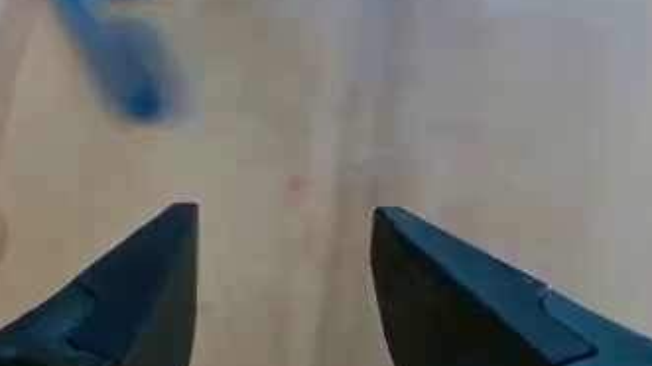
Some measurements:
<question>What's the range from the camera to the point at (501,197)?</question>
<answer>17.7 cm</answer>
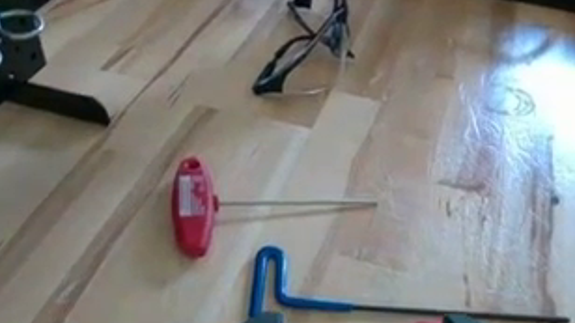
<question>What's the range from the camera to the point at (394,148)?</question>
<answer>42.2 cm</answer>
